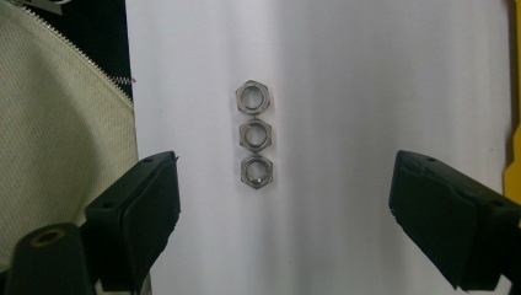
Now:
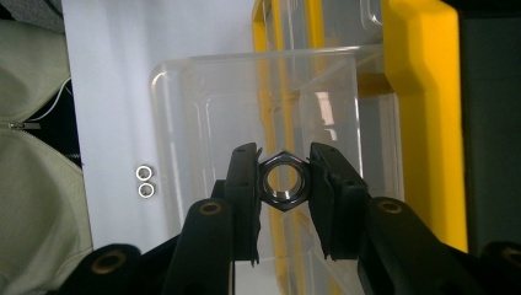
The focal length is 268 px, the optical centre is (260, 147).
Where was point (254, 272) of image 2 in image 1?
out of view
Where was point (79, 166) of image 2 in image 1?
[129, 96]
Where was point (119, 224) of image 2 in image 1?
[198, 209]
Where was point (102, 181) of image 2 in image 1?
[169, 118]
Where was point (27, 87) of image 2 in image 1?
out of view
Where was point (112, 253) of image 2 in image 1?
on the gripper
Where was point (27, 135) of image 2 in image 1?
[35, 21]
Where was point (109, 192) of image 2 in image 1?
[182, 142]
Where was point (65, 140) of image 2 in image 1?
[107, 52]
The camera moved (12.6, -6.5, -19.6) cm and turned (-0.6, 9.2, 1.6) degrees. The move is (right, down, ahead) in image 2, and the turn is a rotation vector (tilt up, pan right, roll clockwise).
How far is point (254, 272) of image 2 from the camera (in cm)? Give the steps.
In image 1: out of view, so can't triangulate
Depth ≈ 40.3 cm
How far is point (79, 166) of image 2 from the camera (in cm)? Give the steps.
In image 1: (129, 96)
Lens distortion: small
Without the rotation = (129, 96) rotated by (0.6, -9.2, -1.6) degrees = (69, 92)
Shift in y = 92 - 166 = -74 px
Pixels from centre = 92 - 147 = -55 px
Depth = (focal length · move down - pixels from centre · move ahead) / shift = (268 · (-6.5) - (-55) · (-19.6)) / (-74) = (-1742 - 1078) / (-74) = -2820 / (-74) = 38.1 cm
